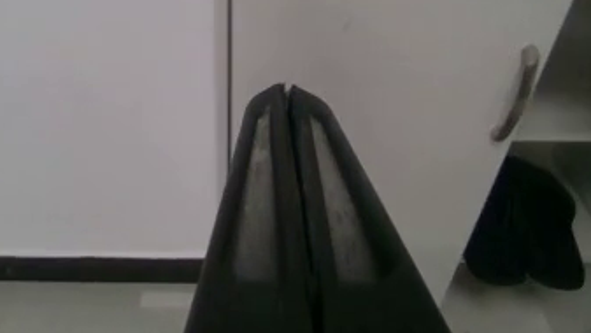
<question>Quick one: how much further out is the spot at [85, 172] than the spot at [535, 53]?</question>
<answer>Just about 472 mm.</answer>
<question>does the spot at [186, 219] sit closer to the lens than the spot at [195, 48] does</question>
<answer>no</answer>
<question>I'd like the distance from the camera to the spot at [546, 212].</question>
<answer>It's 875 mm away.</answer>
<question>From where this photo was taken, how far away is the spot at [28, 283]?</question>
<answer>The depth is 1144 mm.</answer>
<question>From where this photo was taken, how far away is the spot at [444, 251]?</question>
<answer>I'd say 685 mm.</answer>
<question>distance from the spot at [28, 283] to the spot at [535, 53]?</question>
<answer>It's about 1047 mm.</answer>
